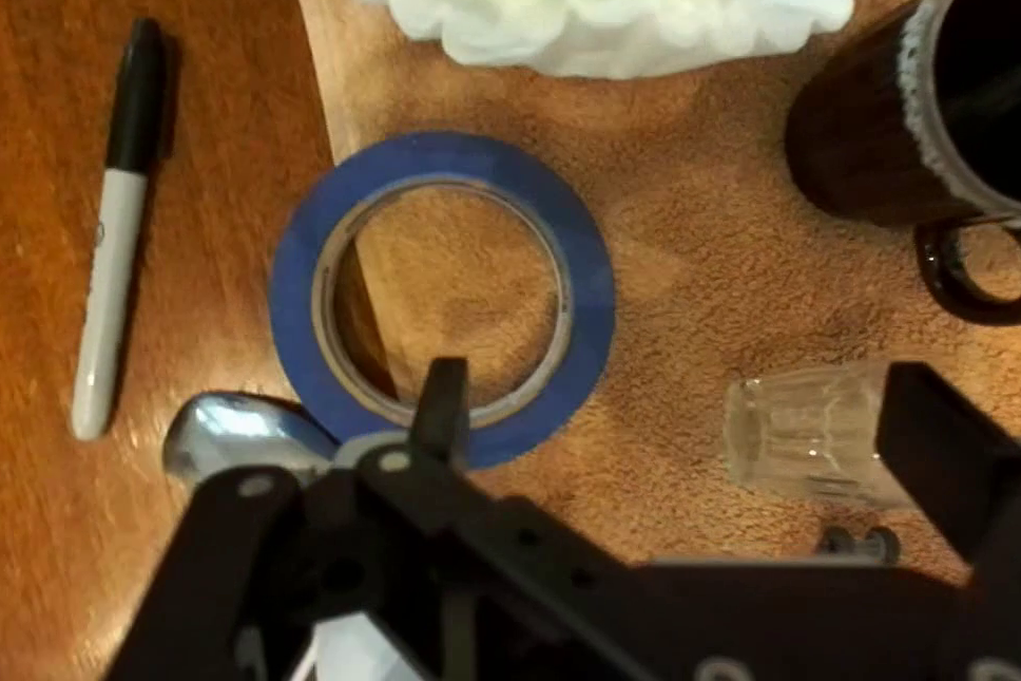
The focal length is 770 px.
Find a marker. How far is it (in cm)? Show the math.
Position in the image: (117, 239)
Edges: (92, 440), (150, 19)
Size in pixels = sqrt((150 - 92)**2 + (440 - 19)**2) = 425 px
True size ~ 13.5 cm
Depth = focal length * true size / size in pixels = 770 * 13.5 / 425 = 24.5 cm
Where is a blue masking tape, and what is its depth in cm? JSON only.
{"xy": [593, 291], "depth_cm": 24.6}
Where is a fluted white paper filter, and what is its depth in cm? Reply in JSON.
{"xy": [615, 26], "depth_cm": 21.0}
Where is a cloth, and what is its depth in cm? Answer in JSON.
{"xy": [678, 196], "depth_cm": 27.7}
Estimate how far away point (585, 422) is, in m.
0.27
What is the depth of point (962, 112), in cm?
25.0
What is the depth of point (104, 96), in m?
0.25
